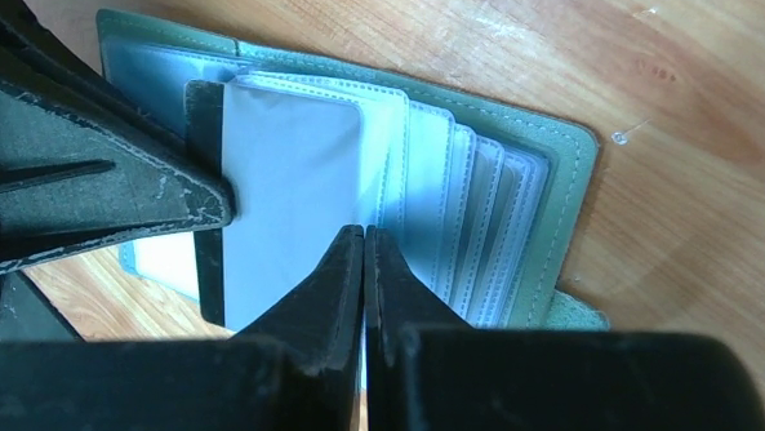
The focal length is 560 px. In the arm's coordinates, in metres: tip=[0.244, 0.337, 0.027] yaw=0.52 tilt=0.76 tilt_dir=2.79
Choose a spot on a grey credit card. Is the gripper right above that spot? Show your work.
Grey credit card: at (289, 190)
Where the gripper would land: (375, 220)
Gap right in the picture ≈ -0.020 m
Gap up in the picture ≈ 0.010 m
Picture right, in the arm's axes = (cos(yaw), sin(yaw)) = (cos(0.52), sin(0.52)) = (0.868, 0.497)
Picture up, in the arm's axes = (-sin(yaw), cos(yaw)) = (-0.497, 0.868)
Move = gap right · picture right + gap up · picture up = -0.020 · (0.868, 0.497) + 0.010 · (-0.497, 0.868) = (-0.022, -0.001) m
Target = tip + move = (0.244, 0.337) + (-0.022, -0.001) = (0.222, 0.336) m
Length of the move = √((-0.022)² + (-0.001)²) = 0.022 m
Lined up (within 0.02 m)? 0.022 ≥ 0.02, so no
